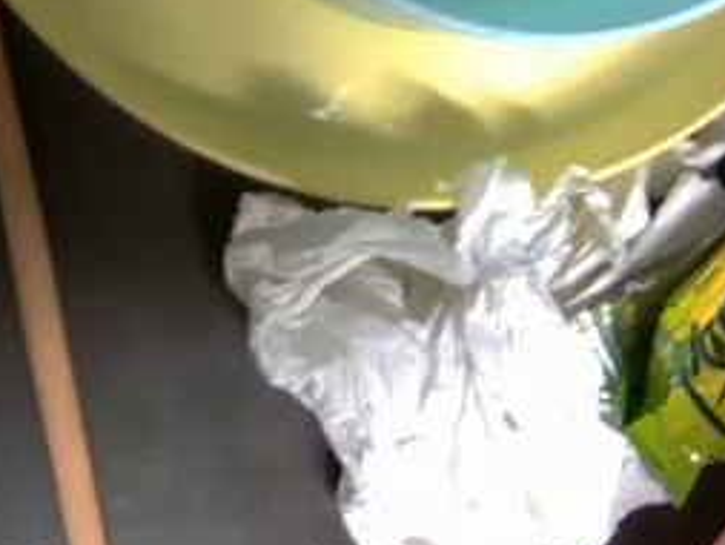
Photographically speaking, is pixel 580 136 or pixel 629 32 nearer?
pixel 629 32

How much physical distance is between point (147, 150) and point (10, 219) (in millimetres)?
28

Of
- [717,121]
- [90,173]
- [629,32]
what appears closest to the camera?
[629,32]

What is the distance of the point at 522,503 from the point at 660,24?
82mm

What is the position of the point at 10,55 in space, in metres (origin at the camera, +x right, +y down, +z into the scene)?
(-0.063, -0.039, 0.159)

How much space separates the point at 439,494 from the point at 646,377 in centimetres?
4.3

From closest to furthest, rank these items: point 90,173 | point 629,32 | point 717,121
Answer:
point 629,32
point 90,173
point 717,121

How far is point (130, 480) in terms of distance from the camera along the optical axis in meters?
0.169

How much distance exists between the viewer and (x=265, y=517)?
0.581ft

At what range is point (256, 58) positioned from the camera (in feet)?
0.540

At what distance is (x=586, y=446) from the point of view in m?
0.171

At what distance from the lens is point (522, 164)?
16.9 cm

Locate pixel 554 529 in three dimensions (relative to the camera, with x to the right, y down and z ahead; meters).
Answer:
(0.033, 0.046, 0.175)

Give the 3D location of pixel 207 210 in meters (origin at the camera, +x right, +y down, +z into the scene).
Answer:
(-0.029, -0.011, 0.172)

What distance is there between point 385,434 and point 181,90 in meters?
0.067

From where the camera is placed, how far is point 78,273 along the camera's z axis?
16.4 centimetres

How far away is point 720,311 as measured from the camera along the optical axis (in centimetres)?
19.5

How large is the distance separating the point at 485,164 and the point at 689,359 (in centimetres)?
5.7

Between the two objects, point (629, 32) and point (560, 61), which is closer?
point (629, 32)

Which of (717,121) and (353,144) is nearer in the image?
(353,144)

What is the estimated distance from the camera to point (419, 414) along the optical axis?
16.1 centimetres

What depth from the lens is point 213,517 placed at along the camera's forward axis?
0.570 ft

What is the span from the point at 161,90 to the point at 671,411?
4.36 inches
